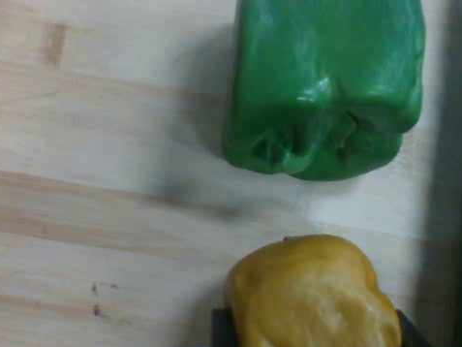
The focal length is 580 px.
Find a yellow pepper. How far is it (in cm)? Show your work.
Pixel: (318, 327)
Edge pixels: (237, 333), (400, 331)
Size in pixels = sqrt((400 - 237)**2 + (333 - 331)**2) = 163 px
Real size ~ 4.2 cm
Depth = focal length * real size / size in pixels = 580 * 4.2 / 163 = 14.9 cm
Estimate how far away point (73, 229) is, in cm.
22.5
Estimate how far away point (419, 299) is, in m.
0.220
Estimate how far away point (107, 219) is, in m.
0.226
